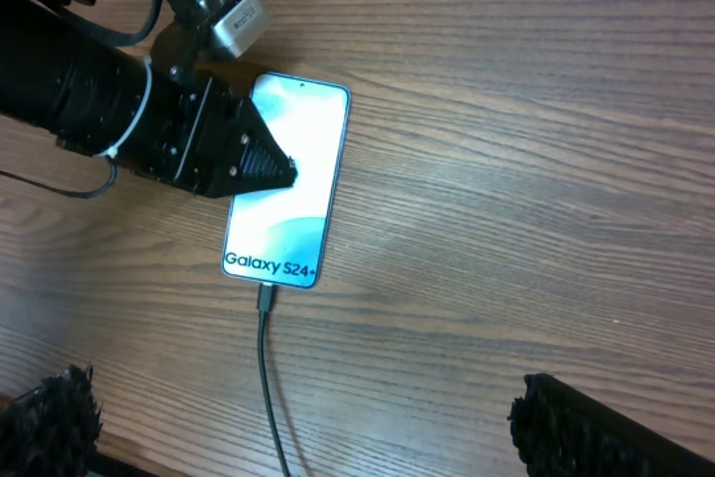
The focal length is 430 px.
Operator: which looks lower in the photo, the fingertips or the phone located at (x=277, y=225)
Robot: The fingertips are lower in the photo.
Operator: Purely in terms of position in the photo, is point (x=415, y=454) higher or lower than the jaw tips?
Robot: In the photo, point (x=415, y=454) appears lower than the jaw tips.
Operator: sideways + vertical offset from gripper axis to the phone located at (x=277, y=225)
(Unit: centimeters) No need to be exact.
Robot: Go 3 centimeters to the left and 6 centimeters down.
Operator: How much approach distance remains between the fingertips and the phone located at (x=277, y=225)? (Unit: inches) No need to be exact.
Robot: About 9 inches along the axis.
